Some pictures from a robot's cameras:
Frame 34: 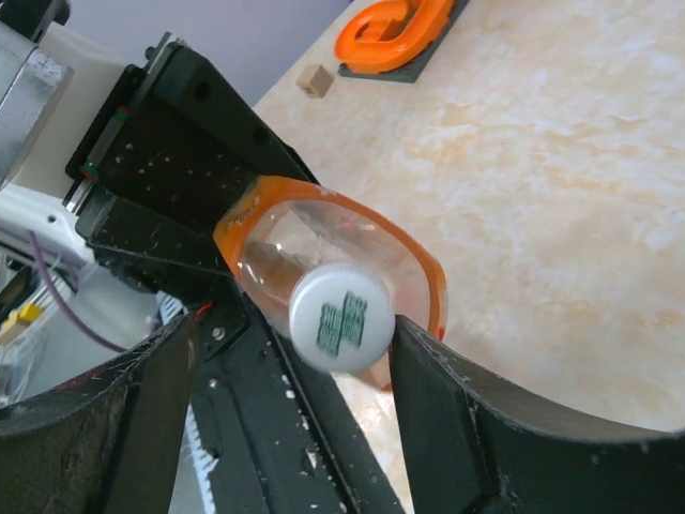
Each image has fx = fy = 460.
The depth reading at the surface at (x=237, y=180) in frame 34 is two hundred twelve millimetres.
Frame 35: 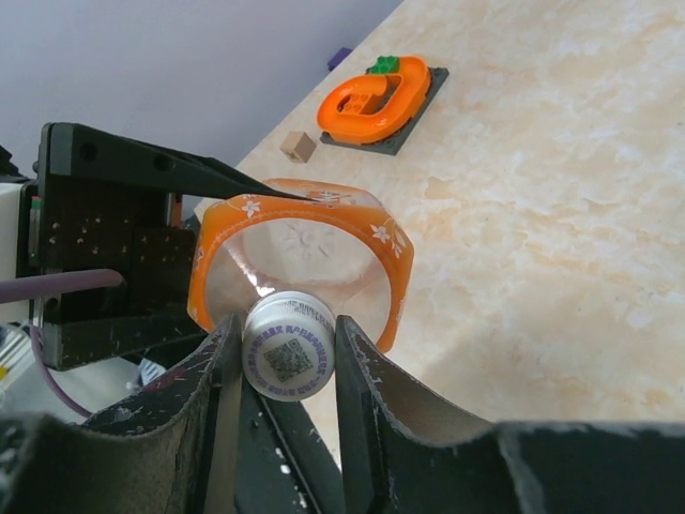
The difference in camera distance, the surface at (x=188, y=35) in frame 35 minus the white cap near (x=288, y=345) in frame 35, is five hundred one millimetres.
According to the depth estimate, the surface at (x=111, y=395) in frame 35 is five hundred seventy-five millimetres from the camera.
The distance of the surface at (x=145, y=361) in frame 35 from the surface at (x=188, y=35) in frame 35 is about four hundred fifty-three millimetres.
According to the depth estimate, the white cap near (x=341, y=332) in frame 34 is one hundred thirty millimetres from the camera.
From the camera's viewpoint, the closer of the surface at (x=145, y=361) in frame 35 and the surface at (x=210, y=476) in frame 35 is the surface at (x=210, y=476) in frame 35.
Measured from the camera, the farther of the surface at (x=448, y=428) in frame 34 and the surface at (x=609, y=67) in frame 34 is the surface at (x=609, y=67) in frame 34.
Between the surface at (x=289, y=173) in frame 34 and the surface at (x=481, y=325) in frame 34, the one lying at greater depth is the surface at (x=481, y=325) in frame 34.
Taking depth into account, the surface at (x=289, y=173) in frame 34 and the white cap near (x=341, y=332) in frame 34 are ninety-eight millimetres apart.
